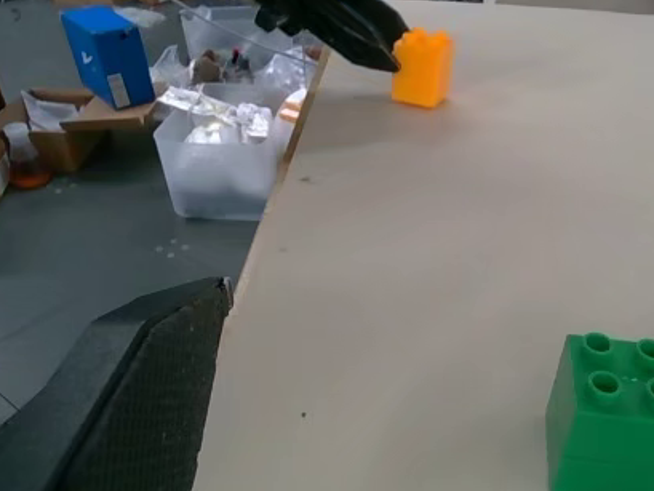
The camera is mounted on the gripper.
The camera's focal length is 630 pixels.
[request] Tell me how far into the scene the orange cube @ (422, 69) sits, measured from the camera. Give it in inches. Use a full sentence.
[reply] Along the camera's viewing axis, the orange cube @ (422, 69) is 16.0in out.
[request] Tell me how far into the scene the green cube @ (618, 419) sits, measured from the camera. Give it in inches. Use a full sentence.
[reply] Along the camera's viewing axis, the green cube @ (618, 419) is 6.7in out.
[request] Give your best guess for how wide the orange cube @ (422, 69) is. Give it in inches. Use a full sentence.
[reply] The orange cube @ (422, 69) has a width of 1.4in.
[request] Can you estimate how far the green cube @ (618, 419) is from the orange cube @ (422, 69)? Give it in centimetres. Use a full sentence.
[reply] A straight line from the orange cube @ (422, 69) to the green cube @ (618, 419) would be 29.0cm long.
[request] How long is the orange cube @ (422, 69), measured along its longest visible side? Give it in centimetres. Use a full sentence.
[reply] The overall length of the orange cube @ (422, 69) works out to 5.0cm.
